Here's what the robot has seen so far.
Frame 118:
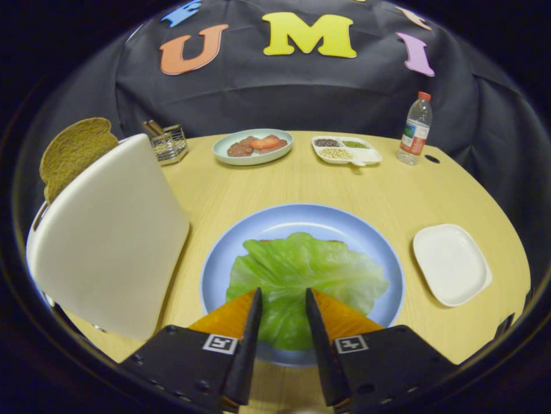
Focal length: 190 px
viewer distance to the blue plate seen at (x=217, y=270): 7.1 in
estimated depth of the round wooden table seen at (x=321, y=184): 12.8 in
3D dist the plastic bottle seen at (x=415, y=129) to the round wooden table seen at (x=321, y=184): 11.9 in
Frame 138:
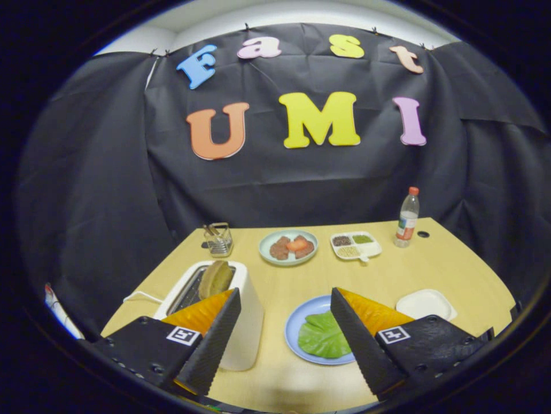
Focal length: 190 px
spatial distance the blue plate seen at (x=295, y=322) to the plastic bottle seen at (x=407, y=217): 19.1 in
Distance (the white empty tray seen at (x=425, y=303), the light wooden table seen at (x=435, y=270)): 6.5 in
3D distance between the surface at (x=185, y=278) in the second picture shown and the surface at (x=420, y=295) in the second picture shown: 20.6 in
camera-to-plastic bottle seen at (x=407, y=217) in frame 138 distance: 18.9 in
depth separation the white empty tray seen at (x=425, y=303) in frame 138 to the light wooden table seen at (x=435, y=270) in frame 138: 3.8 in
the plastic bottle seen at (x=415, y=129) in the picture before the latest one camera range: 12.1 in
